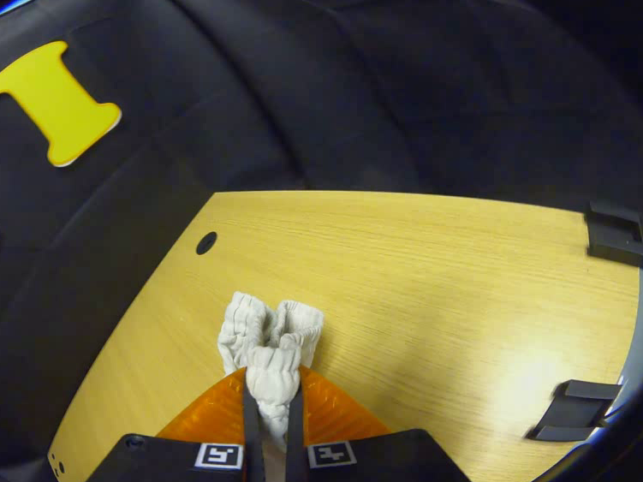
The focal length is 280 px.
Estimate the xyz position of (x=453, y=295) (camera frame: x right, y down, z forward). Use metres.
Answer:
(0.118, 0.052, 0.219)

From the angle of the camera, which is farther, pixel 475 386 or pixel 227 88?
pixel 227 88

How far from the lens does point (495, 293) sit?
0.653 feet

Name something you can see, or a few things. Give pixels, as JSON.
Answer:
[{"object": "bunchy waist", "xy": [271, 340]}]

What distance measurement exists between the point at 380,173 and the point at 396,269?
1.441 feet

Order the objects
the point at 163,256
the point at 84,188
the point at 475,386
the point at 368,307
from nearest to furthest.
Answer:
the point at 475,386
the point at 368,307
the point at 84,188
the point at 163,256

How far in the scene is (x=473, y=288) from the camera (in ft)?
0.697

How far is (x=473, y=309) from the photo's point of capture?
7.93 inches

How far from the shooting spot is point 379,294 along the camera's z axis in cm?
25.8

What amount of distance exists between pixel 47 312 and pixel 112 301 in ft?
0.509

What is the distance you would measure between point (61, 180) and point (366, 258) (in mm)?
541

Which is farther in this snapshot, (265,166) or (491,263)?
(265,166)

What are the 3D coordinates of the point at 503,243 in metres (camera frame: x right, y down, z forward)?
(0.175, 0.000, 0.221)

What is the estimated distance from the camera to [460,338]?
0.629 ft

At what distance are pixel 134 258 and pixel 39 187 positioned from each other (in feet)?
0.890

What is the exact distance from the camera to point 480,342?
0.592ft

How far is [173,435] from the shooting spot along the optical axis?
6.2 cm

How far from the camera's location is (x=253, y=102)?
576 millimetres
